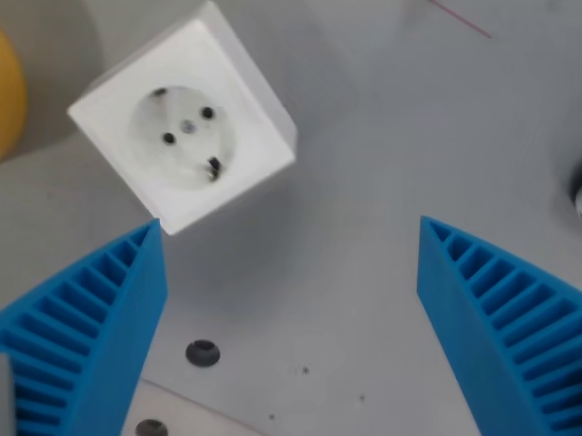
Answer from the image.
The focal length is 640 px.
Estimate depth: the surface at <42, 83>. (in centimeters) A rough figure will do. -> I'd estimate 28 cm.
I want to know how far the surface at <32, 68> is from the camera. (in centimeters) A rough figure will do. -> Close to 28 cm.
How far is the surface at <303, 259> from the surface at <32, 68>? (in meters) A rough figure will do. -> Estimated: 0.15 m.
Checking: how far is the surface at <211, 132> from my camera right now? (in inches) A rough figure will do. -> I'd estimate 10 in.
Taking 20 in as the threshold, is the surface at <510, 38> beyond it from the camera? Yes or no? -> no
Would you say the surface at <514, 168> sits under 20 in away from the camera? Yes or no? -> yes
